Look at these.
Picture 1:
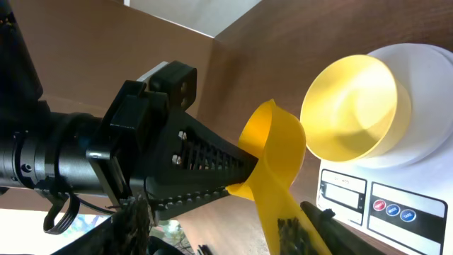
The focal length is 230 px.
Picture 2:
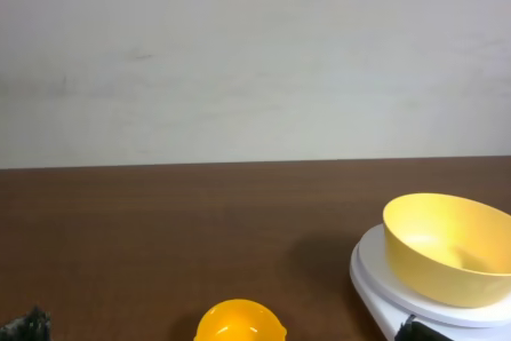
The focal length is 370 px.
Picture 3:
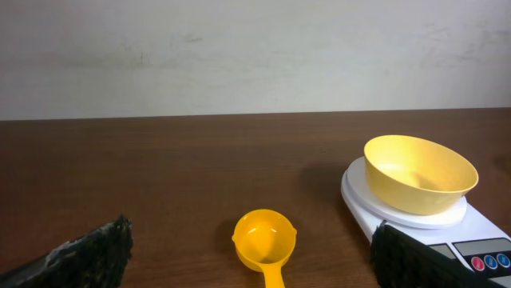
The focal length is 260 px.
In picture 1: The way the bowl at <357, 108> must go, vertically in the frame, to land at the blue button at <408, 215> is down.
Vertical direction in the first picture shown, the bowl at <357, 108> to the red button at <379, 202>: down.
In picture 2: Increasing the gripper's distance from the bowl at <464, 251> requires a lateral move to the left.
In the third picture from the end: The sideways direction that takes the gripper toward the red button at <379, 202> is right.
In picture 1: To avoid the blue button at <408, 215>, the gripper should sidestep left.
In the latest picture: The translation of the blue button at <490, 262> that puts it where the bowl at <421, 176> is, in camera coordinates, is 1.6 cm to the left, 7.7 cm up and 8.6 cm forward.
